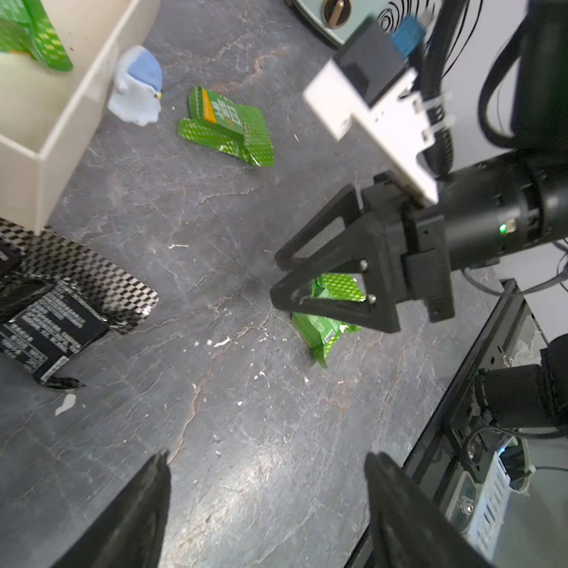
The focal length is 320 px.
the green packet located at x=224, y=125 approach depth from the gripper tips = 24.4cm
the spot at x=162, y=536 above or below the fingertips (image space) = below
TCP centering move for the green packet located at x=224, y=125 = 3.7cm to the left and 8.0cm up
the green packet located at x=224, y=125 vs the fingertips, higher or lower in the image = higher
